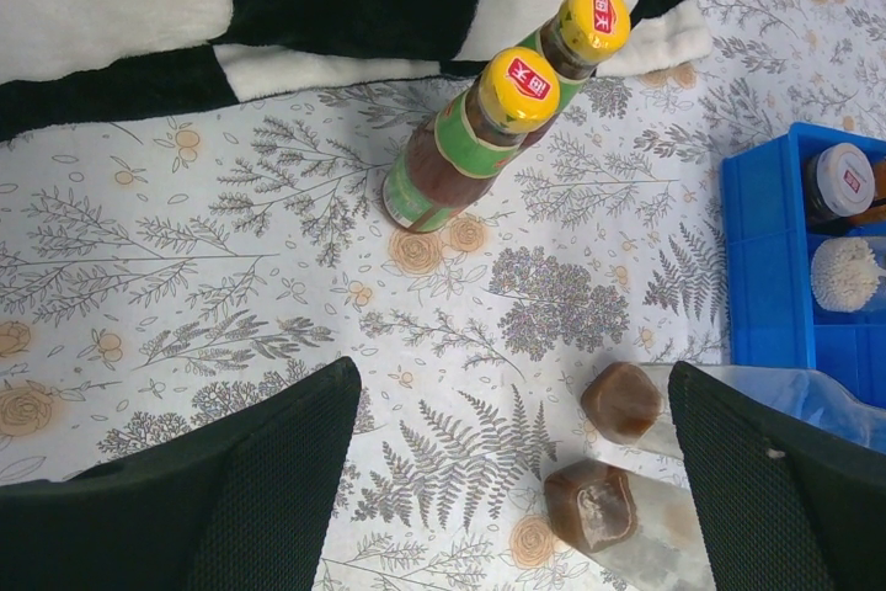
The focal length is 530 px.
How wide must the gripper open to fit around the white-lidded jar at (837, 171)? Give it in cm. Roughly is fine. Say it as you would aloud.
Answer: seven centimetres
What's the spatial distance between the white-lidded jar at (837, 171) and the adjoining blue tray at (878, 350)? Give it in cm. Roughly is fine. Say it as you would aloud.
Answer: twenty-two centimetres
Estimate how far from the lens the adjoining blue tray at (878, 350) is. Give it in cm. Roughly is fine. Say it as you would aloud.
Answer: fifty-five centimetres
